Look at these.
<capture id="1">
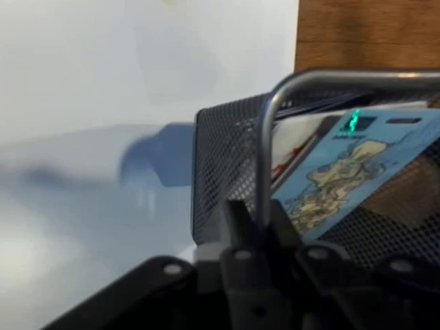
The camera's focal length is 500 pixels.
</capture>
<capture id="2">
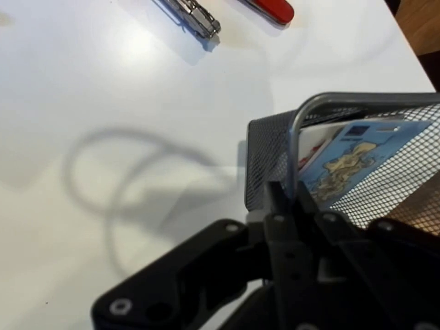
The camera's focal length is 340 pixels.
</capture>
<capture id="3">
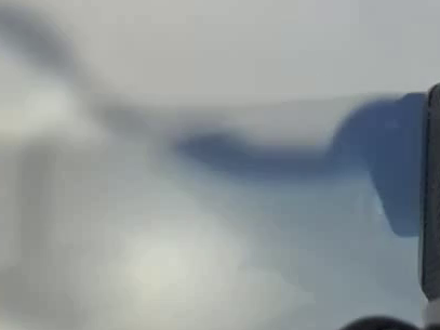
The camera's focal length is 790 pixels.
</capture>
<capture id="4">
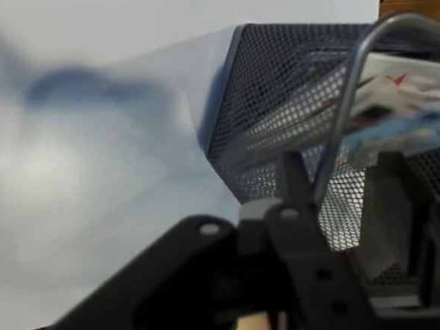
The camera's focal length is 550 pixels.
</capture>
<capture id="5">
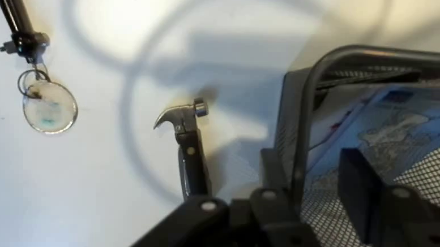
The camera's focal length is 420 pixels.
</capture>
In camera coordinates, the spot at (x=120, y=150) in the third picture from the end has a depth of 0.255 metres.
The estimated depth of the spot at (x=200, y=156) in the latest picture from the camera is 0.253 metres.
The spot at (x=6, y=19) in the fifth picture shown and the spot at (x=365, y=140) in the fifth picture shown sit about 0.202 metres from each other.
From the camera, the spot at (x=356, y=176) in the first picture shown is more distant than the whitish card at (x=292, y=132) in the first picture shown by 0.029 metres.
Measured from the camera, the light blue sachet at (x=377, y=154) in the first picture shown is 0.193 metres away.
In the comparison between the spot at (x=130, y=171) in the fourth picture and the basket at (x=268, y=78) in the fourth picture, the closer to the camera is the basket at (x=268, y=78) in the fourth picture.
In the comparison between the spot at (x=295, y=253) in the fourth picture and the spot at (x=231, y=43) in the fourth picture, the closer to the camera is the spot at (x=295, y=253) in the fourth picture.
